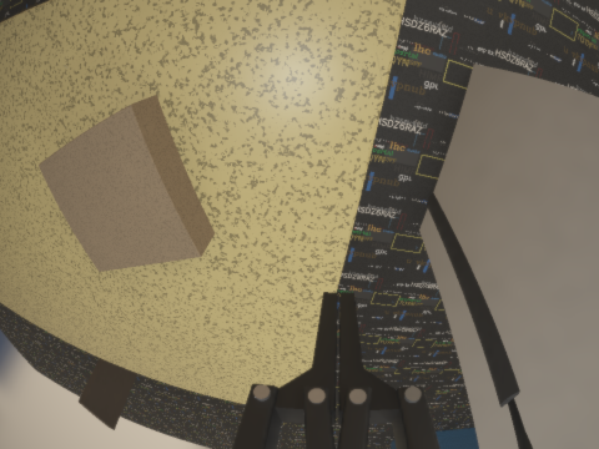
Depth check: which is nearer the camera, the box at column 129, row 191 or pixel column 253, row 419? pixel column 253, row 419
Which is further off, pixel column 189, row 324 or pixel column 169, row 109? pixel column 189, row 324
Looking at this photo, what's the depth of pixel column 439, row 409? 178.1 centimetres
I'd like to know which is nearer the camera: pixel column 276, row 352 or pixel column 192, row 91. pixel column 192, row 91
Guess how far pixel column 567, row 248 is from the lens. 29.2 centimetres
